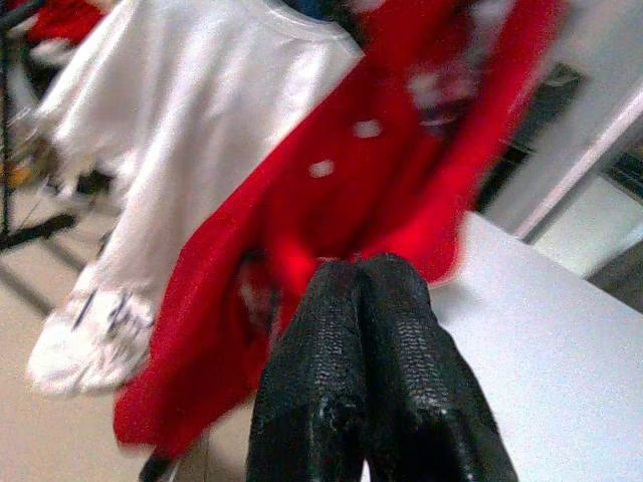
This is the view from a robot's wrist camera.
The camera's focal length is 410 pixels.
### How far off is point 247,71 from whoever took this picture (inches)?
22.6 inches.

### Give me the range from the camera to point 196,31. Give it in inches.
20.5 inches.

### Say the depth of point 407,278. Give it in inches.
3.2 inches.

